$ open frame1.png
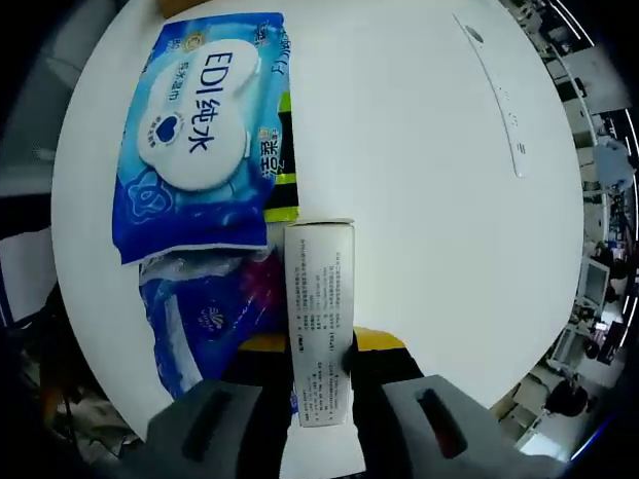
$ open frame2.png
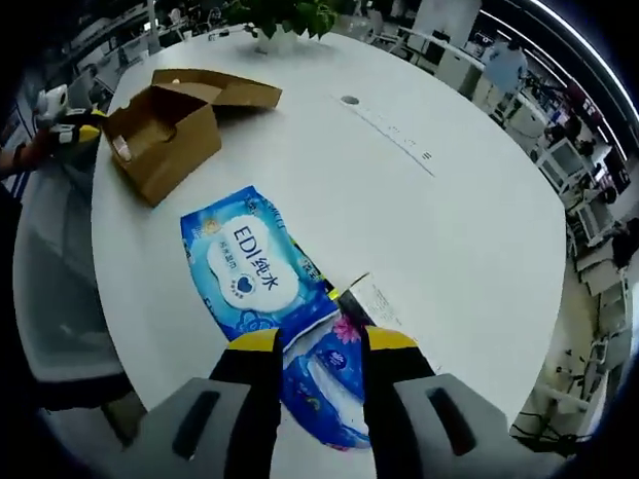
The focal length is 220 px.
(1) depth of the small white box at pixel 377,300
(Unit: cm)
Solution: 17.3 centimeters.
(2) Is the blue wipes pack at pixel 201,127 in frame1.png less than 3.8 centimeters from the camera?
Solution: No.
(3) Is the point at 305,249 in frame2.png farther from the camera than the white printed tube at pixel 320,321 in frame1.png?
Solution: Yes.
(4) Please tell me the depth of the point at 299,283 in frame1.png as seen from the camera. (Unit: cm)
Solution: 8.9 centimeters.
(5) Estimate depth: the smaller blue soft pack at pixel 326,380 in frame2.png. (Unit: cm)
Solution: 15.0 centimeters.
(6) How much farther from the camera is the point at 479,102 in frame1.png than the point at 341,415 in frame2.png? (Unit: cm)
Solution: 2.8 centimeters.
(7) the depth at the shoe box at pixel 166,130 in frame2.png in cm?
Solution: 33.1 centimeters.
